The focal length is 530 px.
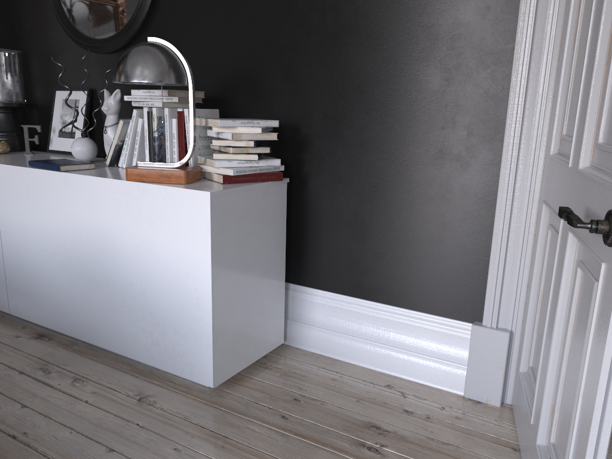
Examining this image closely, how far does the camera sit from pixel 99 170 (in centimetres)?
259

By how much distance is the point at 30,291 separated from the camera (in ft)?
9.22

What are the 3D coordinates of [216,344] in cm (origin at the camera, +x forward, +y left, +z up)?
(222, 37, -44)

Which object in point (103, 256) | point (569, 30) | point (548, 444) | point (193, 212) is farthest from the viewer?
point (103, 256)

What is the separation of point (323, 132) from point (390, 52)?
0.46 m

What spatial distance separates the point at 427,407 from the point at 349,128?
49.7 inches

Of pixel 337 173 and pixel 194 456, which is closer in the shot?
pixel 194 456

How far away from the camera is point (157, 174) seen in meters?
2.23

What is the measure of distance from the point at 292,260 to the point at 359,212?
46cm

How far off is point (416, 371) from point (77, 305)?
5.47 feet

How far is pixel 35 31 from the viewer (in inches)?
133

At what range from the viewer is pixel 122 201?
90.9 inches

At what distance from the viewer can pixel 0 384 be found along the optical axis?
7.60ft

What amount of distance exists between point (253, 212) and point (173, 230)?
35cm

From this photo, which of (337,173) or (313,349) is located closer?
(337,173)

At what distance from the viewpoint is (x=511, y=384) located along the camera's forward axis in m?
2.25

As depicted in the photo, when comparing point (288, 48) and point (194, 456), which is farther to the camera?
point (288, 48)

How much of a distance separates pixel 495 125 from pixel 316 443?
1.40m

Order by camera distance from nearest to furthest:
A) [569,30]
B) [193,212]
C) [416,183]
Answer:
[569,30] < [193,212] < [416,183]

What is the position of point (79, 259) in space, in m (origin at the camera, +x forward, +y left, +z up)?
(2.55, 1.09, -0.09)

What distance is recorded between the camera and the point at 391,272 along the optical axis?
2.44 m

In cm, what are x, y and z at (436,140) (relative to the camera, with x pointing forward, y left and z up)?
(221, -55, 42)

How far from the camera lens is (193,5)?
8.91ft
